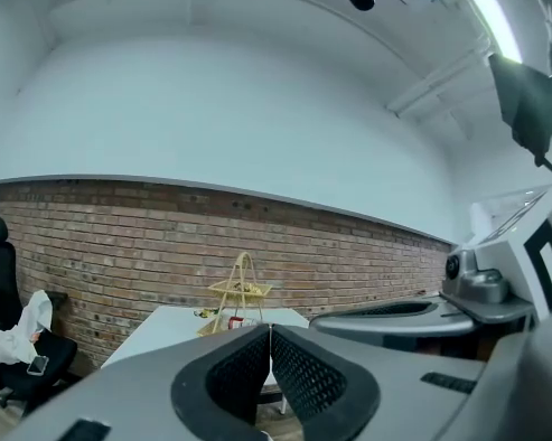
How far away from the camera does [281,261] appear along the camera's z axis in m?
1.010

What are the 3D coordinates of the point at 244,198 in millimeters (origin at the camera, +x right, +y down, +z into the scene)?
(-185, -132, 998)

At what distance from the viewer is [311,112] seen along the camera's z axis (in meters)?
1.132

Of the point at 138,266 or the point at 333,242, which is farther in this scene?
the point at 333,242

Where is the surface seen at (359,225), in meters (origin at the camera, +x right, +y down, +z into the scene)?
(0.663, 0.030, 1.271)

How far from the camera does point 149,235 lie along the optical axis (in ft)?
2.574

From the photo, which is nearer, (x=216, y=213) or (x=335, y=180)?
(x=216, y=213)

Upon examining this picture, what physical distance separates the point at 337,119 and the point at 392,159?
25.62 inches

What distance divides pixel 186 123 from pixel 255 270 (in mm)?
933

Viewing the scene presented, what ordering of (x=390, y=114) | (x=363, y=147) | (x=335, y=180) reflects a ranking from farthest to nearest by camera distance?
(x=390, y=114)
(x=363, y=147)
(x=335, y=180)

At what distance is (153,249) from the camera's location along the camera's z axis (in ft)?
2.563

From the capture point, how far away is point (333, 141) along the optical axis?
1146 millimetres

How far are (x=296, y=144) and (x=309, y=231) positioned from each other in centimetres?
55.8

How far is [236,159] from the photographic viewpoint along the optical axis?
89.0cm

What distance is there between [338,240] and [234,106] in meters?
1.116

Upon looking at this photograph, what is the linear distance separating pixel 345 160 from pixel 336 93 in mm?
689

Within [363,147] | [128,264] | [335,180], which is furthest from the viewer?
[363,147]

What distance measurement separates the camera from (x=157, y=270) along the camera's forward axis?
2.518ft

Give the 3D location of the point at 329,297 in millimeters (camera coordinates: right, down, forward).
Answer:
(382, 529, 1083)

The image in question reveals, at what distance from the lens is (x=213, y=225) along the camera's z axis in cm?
91.2

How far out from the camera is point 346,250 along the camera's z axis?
1.189 metres

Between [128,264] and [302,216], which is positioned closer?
[128,264]

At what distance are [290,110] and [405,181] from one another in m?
1.235
